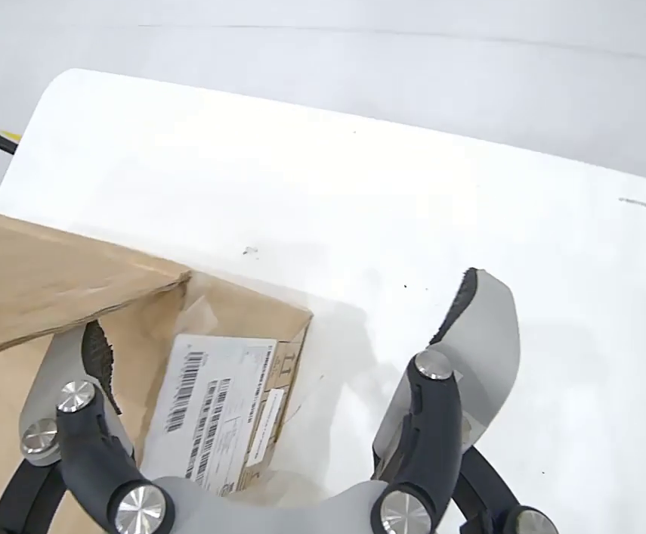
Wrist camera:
**Tell me which of the spot at (585, 221) and the spot at (96, 78) is more distant from the lens.**
The spot at (96, 78).

**Tell me which of the spot at (499, 57) and the spot at (592, 462) is more distant from the lens.**
The spot at (499, 57).

**Tell me which of the spot at (220, 14) and the spot at (127, 321) is more distant from the lens.**
The spot at (220, 14).

**Estimate the distance between the camera and the spot at (524, 305).**
24.0 cm.

**Give the 3D distance separating the spot at (585, 221) and the spot at (592, 462).**
14.4 cm.

